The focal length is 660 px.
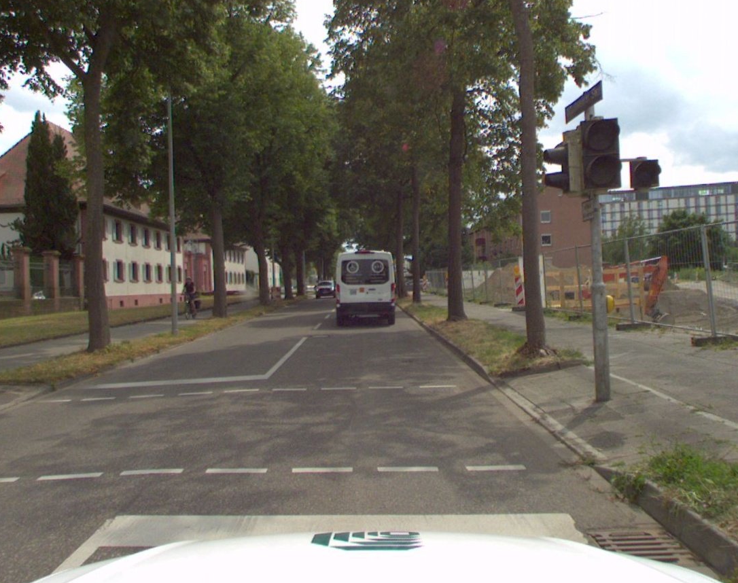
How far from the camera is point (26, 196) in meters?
39.3

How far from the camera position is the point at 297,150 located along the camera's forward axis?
33957mm

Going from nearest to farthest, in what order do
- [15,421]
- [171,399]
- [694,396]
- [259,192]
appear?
[694,396] < [15,421] < [171,399] < [259,192]

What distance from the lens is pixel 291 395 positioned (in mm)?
8960

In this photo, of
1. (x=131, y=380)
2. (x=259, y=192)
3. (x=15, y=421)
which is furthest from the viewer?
(x=259, y=192)

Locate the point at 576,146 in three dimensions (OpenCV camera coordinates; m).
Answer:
(2.32, -1.61, 7.40)

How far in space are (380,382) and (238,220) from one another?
30266 millimetres

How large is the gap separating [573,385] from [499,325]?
993 cm

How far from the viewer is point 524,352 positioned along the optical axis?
1044cm

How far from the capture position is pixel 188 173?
2671 centimetres

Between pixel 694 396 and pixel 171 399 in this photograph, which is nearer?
pixel 694 396

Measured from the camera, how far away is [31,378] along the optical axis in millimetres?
11071

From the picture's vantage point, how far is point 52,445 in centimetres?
668

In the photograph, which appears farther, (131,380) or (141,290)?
(141,290)

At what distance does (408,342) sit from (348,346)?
5.44ft

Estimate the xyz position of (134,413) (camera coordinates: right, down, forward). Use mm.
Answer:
(-2911, 1483, 8119)

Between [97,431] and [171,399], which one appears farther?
[171,399]

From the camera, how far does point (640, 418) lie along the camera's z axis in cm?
658

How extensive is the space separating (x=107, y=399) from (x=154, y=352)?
6.37 meters

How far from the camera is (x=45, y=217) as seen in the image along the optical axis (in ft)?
129

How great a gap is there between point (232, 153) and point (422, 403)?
19.2 metres

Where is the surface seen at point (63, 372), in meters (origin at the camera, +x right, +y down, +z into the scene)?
(-5.48, 1.42, 11.72)

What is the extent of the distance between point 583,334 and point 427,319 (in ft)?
28.3
